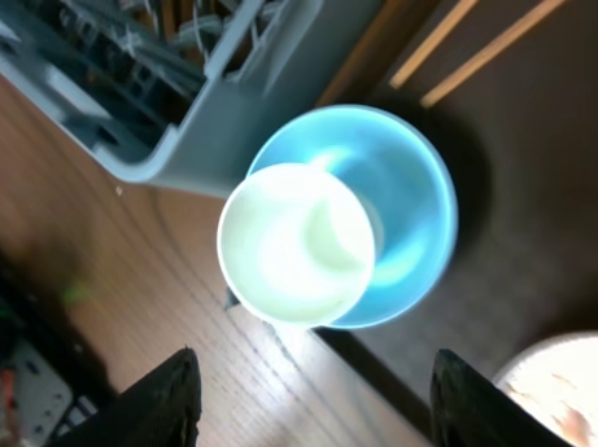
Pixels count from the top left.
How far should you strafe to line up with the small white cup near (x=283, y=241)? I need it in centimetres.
left 1.4
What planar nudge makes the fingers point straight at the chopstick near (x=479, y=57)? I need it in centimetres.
right 9.7; up 6.2
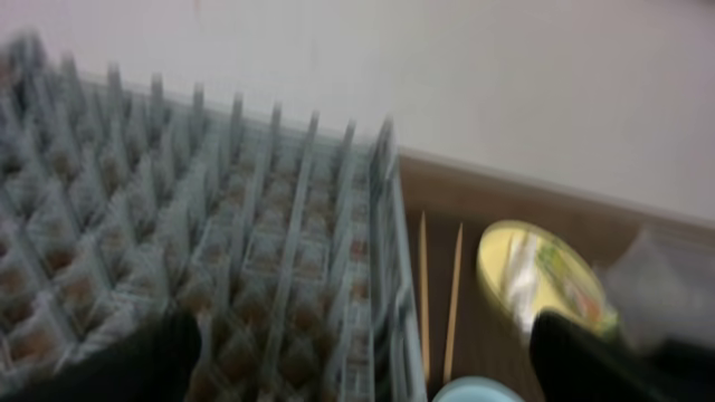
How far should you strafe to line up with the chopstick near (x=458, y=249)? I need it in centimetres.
right 14.0
